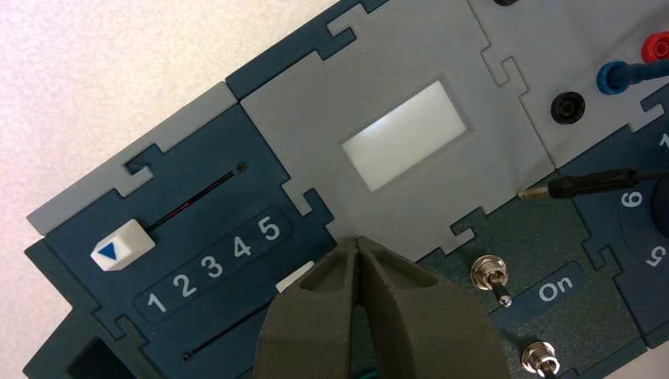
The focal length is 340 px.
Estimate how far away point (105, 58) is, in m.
0.210
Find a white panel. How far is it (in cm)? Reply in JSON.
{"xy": [404, 136], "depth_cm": 14.4}
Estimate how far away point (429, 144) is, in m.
0.145
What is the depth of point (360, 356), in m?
0.159
